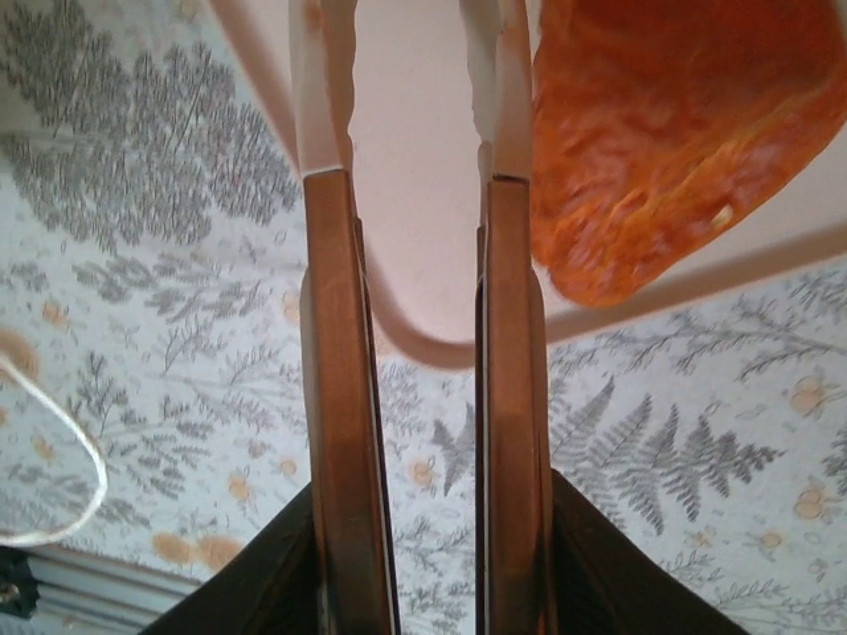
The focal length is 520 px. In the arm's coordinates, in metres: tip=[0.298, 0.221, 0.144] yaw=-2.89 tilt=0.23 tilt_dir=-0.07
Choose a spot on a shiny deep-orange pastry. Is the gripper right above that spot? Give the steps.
Shiny deep-orange pastry: pixel (662, 147)
Where the gripper would land: (436, 494)
Offset right in the picture: about 0.047 m
Offset up in the picture: about 0.055 m
Picture right, in the arm's axes = (cos(yaw), sin(yaw)) = (cos(-2.89), sin(-2.89)) = (-0.969, -0.249)
Picture up, in the arm's axes = (-sin(yaw), cos(yaw)) = (0.249, -0.969)
Move = offset right * picture right + offset up * picture up = 0.047 * (-0.969, -0.249) + 0.055 * (0.249, -0.969) = (-0.032, -0.065) m
Target = tip + move = (0.298, 0.221) + (-0.032, -0.065) = (0.266, 0.156) m
Distance to move = sqrt((-0.032)^2 + (-0.065)^2) = 0.072 m
Lined up (within 0.02 m)? 0.072 >= 0.02, so no
